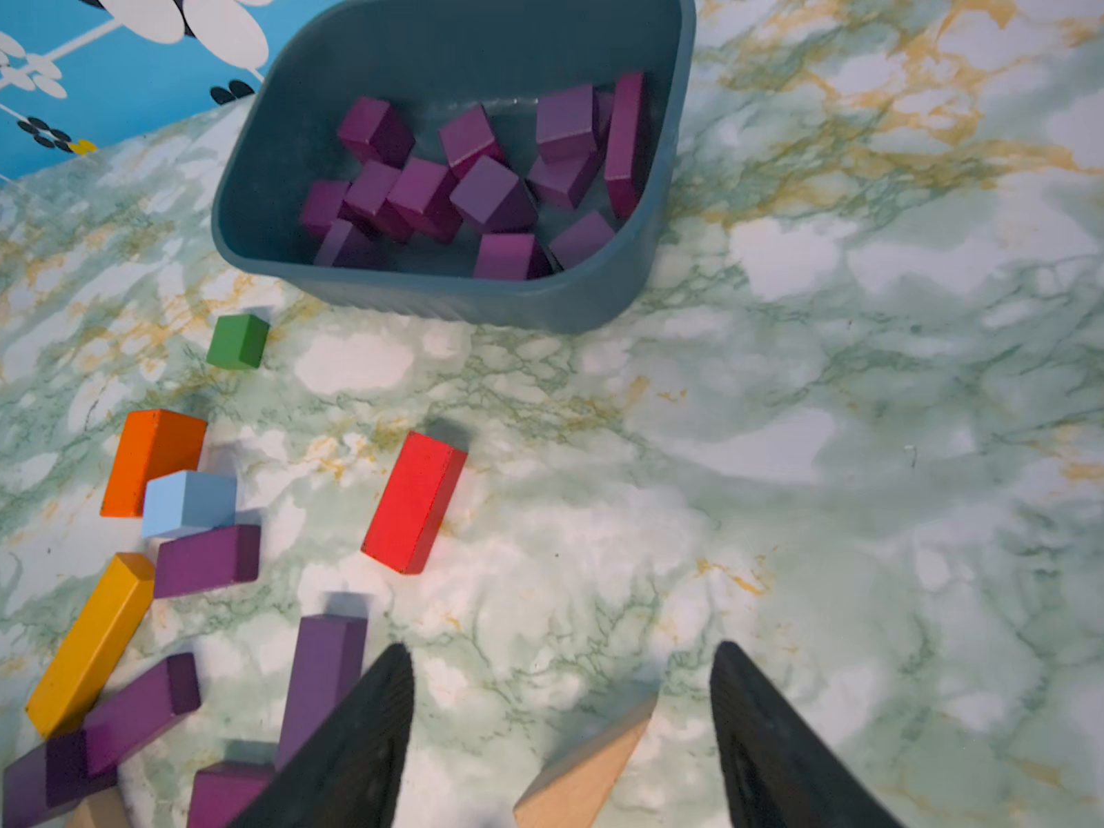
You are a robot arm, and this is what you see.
Q: What's the span of the long purple bar at 203,562 along its longest direction?
A: about 6.0 cm
Q: how wide is the long purple bar at 203,562, more than 5 cm? Answer yes or no.
A: no
Q: I need the actual distance from the purple cube at 373,133 to the purple brick at 130,720, not the on-screen one.
A: about 32.8 cm
Q: In the real world, how wide is the purple brick at 130,720?
A: about 3.2 cm
Q: What distance is the blue-grey bin at 437,56 from the camera at?
A: about 27.4 cm
